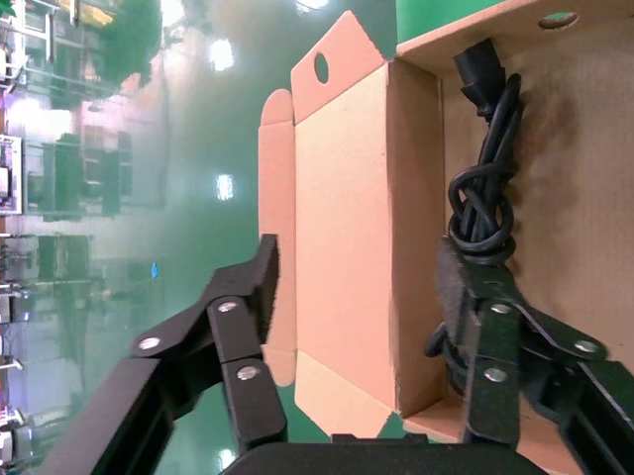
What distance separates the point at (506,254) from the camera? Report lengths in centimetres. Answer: It's roughly 25.0 cm from the lens.
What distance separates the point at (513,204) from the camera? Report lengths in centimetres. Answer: It's roughly 25.7 cm from the lens.
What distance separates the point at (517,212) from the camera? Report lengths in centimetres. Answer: It's roughly 25.5 cm from the lens.
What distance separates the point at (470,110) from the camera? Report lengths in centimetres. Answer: It's roughly 27.9 cm from the lens.
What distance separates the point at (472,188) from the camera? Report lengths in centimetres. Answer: It's roughly 25.5 cm from the lens.
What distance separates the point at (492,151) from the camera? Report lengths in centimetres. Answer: It's roughly 24.6 cm from the lens.
